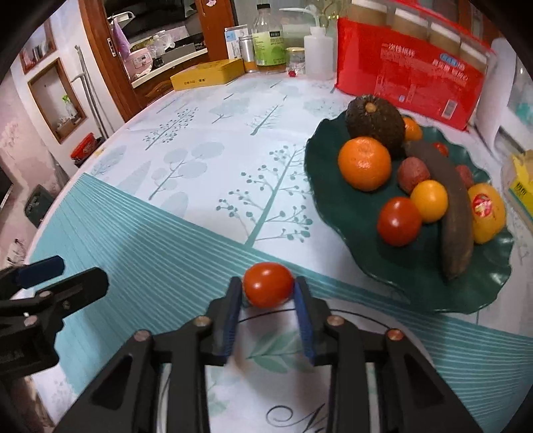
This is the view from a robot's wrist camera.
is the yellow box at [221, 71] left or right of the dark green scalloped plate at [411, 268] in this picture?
Left
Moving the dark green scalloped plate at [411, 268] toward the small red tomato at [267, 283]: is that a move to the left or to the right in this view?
Left
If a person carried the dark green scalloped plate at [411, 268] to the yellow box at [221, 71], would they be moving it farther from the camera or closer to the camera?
Farther
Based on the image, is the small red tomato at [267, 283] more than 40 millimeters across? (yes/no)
No
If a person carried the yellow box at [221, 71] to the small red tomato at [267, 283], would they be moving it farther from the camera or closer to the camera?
Closer
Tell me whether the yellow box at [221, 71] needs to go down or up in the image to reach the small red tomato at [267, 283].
Down
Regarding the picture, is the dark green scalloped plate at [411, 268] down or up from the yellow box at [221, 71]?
Down
